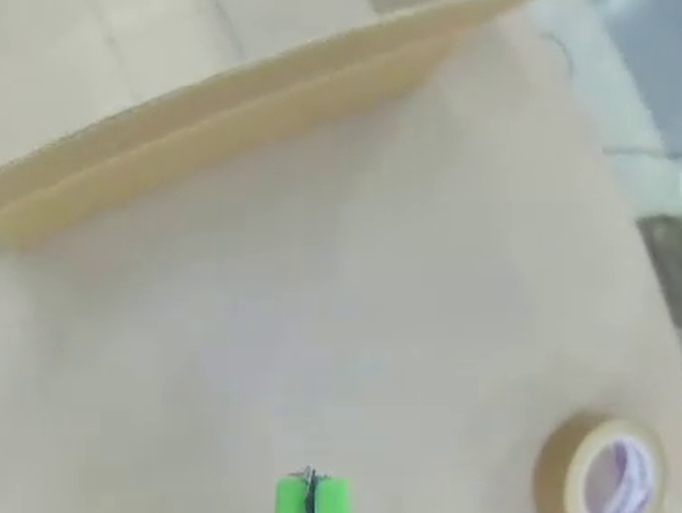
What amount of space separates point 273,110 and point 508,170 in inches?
9.09

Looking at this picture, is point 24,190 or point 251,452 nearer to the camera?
point 24,190

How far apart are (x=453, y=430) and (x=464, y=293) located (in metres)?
0.107

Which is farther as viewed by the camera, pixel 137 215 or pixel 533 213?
pixel 533 213

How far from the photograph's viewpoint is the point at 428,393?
495 millimetres

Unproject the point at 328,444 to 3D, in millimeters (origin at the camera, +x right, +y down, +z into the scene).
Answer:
(-8, 136, 467)

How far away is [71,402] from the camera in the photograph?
1.380ft

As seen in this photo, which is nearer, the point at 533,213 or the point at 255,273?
the point at 255,273

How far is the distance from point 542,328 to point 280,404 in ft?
0.751

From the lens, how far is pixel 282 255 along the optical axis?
48.1 centimetres

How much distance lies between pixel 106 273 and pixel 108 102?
0.426 feet

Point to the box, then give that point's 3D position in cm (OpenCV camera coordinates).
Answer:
(131, 26), at (-15.9, -18.4, 47.9)

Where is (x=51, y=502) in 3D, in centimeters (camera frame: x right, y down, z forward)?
(-20.0, 16.9, 40.4)

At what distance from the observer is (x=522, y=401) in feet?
1.696

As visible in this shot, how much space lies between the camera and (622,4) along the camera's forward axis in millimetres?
1883

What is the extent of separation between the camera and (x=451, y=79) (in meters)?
0.549

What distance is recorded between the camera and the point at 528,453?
0.511m

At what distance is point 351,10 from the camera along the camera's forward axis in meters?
0.534

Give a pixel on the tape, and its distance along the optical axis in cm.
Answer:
(601, 481), 49.0 cm
